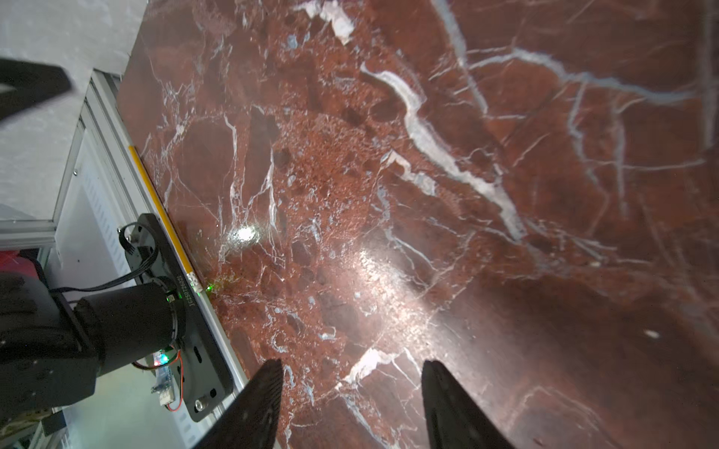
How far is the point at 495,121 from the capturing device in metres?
0.123

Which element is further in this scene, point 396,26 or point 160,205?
point 160,205

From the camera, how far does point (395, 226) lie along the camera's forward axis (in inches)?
5.90

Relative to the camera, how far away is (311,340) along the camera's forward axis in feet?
0.605

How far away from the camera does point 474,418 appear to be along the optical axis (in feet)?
0.215

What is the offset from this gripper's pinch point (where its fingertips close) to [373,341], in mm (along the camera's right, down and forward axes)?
(14, 18, 65)

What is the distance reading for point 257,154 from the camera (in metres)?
0.200

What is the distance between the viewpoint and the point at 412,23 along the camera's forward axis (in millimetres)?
139

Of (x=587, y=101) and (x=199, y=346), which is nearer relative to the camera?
(x=587, y=101)

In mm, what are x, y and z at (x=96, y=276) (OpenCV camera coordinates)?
(-359, 66, 355)

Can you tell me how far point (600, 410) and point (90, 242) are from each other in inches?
21.51

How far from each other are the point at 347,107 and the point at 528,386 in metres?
0.172

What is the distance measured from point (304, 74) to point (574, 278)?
189 millimetres

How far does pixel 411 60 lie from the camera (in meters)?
0.141

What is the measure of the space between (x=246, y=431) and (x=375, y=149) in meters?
0.135

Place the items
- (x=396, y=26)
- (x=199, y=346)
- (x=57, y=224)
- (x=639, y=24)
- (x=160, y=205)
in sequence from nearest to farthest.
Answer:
1. (x=639, y=24)
2. (x=396, y=26)
3. (x=199, y=346)
4. (x=160, y=205)
5. (x=57, y=224)

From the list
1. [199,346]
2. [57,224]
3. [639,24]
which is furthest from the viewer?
[57,224]

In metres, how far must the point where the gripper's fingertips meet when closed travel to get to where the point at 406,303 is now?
0.063

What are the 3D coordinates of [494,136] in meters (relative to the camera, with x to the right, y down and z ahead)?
(0.070, -0.041, 0.124)

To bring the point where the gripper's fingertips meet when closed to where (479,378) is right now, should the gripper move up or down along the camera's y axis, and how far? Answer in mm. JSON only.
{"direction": "down", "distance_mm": 24}

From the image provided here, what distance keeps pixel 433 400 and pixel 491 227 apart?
0.080 m

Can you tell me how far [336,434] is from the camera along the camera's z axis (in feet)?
0.583

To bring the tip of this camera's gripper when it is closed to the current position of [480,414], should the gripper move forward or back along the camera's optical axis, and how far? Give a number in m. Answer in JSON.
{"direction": "back", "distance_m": 0.028}

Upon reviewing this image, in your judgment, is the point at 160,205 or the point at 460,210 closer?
the point at 460,210

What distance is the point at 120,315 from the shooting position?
20.8 centimetres

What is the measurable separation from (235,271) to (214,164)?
9.0cm

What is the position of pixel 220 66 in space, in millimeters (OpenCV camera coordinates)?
(-112, -127, 216)
